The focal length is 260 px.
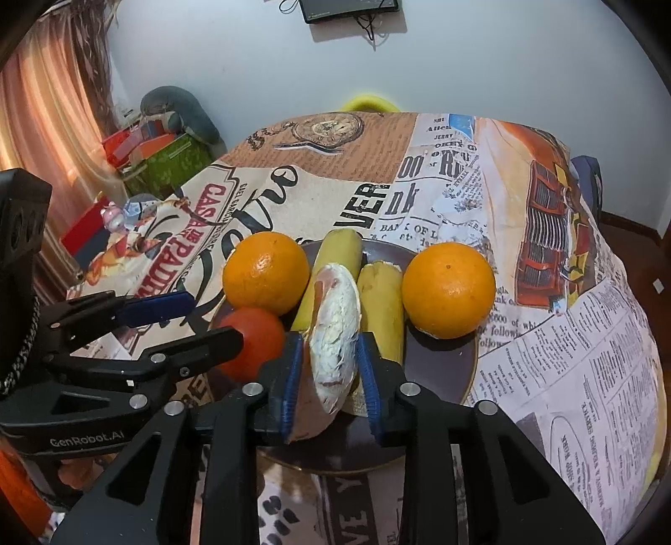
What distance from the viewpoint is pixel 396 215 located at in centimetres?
26.9

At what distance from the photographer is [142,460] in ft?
0.14

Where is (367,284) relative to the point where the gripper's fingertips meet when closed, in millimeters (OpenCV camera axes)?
(26, -32, 45)

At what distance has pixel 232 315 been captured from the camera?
15.6 cm

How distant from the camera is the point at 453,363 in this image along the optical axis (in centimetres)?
14.6

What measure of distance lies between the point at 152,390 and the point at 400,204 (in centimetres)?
28.1

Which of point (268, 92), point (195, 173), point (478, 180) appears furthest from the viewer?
point (195, 173)

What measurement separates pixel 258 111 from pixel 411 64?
0.80m

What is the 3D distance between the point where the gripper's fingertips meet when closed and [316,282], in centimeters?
3.7

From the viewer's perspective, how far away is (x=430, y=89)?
2.728 ft

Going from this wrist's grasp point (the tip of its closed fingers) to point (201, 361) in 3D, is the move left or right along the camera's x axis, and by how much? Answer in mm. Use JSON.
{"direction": "left", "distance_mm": 57}

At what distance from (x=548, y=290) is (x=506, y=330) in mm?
65

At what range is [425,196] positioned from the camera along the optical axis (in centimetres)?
26.9

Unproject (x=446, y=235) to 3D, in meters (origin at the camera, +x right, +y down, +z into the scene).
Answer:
(0.116, -0.041, 0.233)

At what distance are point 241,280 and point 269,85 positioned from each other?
4.247ft

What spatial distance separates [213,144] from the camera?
4.309 feet

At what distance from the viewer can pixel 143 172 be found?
106.8 centimetres

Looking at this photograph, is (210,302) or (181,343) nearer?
(181,343)

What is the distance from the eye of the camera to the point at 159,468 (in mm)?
41

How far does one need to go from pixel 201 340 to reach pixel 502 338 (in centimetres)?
18.8

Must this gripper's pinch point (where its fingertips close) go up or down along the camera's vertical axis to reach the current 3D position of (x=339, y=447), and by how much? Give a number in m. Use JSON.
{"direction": "down", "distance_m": 0.058}

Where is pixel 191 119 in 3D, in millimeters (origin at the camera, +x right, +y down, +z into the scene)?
(-768, -894, 1113)

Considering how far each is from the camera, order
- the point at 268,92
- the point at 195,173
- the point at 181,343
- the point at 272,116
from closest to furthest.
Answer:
the point at 181,343
the point at 268,92
the point at 272,116
the point at 195,173

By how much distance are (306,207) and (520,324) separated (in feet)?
0.87

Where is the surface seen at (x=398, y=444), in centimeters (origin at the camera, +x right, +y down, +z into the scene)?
(2.2, 5.2, 6.6)

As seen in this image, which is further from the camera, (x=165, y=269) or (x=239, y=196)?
(x=239, y=196)

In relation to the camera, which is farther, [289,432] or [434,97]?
[434,97]
